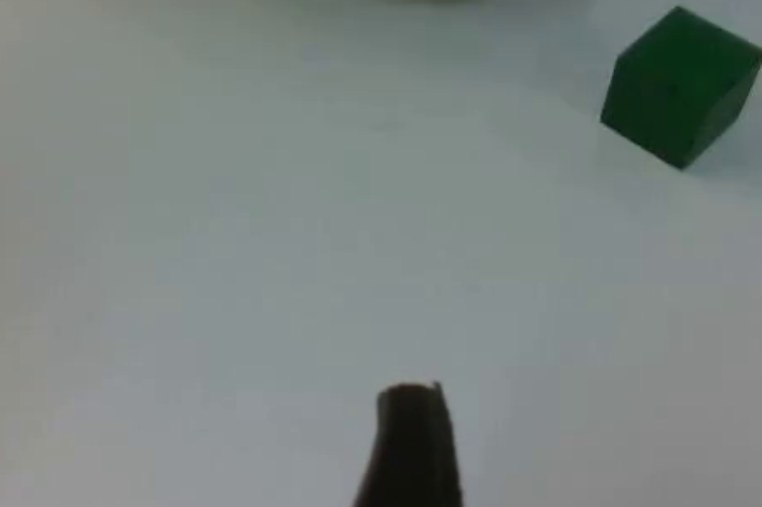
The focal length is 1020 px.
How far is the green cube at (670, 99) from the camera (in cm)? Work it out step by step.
Real span ≈ 6.6 cm
Endpoints: (644, 149), (711, 23)
Span in the image = sqrt((711 - 644)^2 + (149 - 23)^2) = 143 px
Distance from the camera = focal length * real span / span in the image = 1020 * 6.6 / 143 = 47.1 cm
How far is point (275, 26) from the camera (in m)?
0.571
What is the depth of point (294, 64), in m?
0.552
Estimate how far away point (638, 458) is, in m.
0.405
